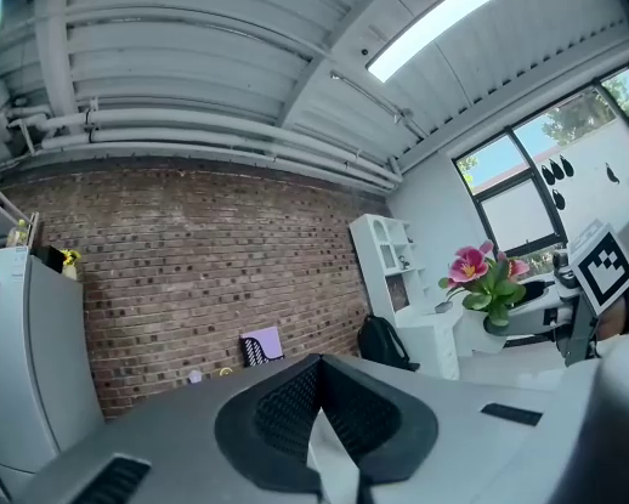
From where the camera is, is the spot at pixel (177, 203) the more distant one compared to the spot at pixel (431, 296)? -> no
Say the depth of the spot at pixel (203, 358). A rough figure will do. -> 94 cm
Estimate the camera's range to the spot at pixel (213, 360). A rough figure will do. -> 97 cm
